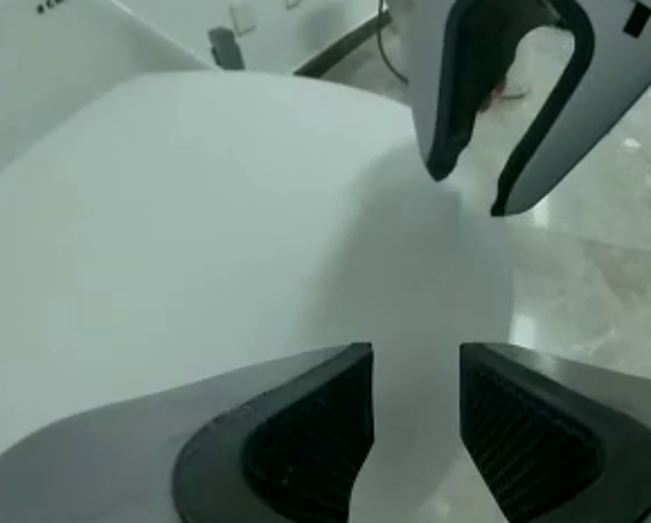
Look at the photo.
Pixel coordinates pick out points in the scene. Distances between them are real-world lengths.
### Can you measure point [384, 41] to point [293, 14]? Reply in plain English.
Just about 43.4 centimetres.

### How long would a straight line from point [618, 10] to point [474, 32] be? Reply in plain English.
The distance is about 6.3 centimetres.

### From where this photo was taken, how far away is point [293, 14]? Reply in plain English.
The camera is 98.0 centimetres from point [293, 14].

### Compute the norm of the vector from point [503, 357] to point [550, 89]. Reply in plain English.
Close to 130.2 centimetres.

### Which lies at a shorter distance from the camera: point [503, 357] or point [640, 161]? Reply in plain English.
Point [503, 357], it seems.

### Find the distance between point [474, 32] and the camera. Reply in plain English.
11.4 centimetres.

